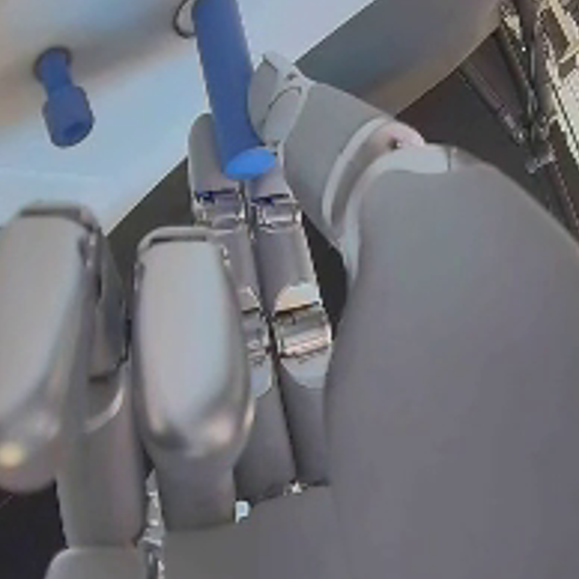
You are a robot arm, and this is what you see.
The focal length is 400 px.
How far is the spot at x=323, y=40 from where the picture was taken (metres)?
Around 0.217 m.
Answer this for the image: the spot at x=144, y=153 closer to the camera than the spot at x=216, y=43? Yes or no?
no
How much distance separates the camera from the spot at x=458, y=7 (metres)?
About 0.302 m.
